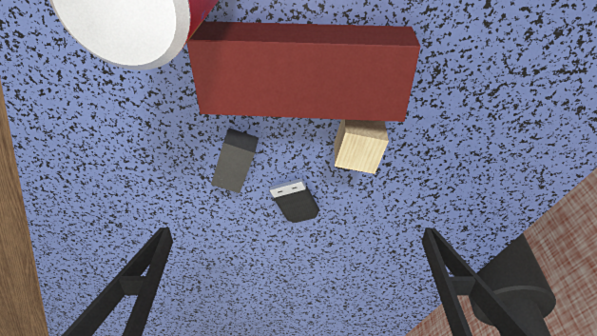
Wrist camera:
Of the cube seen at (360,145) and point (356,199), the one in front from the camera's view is the cube seen at (360,145).
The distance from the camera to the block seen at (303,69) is 10 in.
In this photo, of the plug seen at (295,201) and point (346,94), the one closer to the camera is point (346,94).
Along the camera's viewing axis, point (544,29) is 10 in out.
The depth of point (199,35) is 10 in.
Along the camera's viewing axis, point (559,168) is 13 in out.
